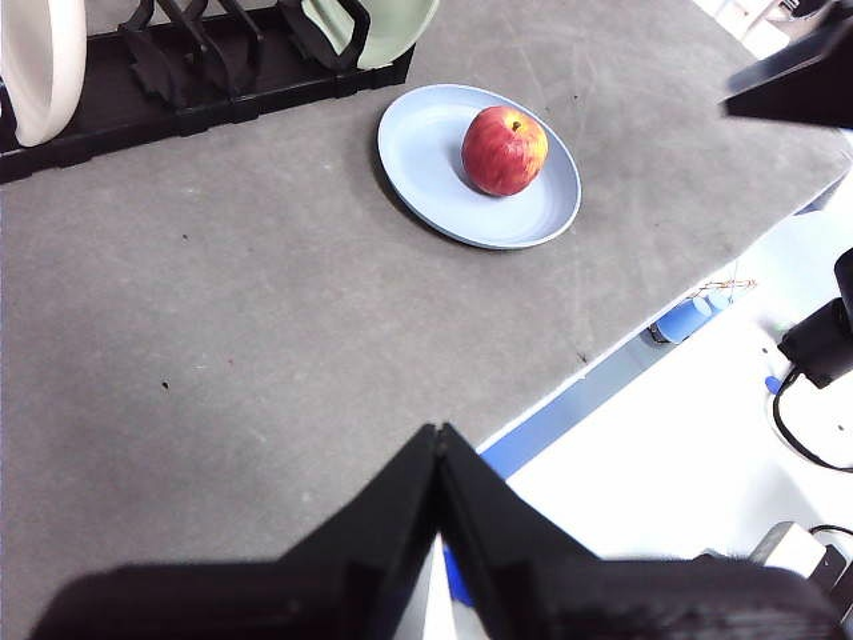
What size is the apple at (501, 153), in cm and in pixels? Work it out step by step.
Actual span: about 7.5 cm
Edge pixels: (481, 190), (524, 113)
Span in pixels = sqrt((524 - 481)^2 + (190 - 113)^2) = 88 px
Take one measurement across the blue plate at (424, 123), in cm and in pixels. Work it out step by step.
Actual span: about 19.7 cm
Edge pixels: (381, 119), (574, 215)
Span in pixels = sqrt((574 - 381)^2 + (215 - 119)^2) = 216 px
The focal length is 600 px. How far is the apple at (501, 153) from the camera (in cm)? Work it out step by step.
Distance = focal length * actual span / span in pixels = 600 * 7.5 / 88 = 51.1 cm
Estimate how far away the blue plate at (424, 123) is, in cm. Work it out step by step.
Distance = focal length * actual span / span in pixels = 600 * 19.7 / 216 = 54.7 cm
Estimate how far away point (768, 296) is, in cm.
59.6
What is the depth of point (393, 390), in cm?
43.9
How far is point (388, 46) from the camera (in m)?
0.545
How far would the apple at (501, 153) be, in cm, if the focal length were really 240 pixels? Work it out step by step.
Distance = focal length * actual span / span in pixels = 240 * 7.5 / 88 = 20.5 cm
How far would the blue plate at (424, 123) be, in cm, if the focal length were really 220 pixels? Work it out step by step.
Distance = focal length * actual span / span in pixels = 220 * 19.7 / 216 = 20.1 cm
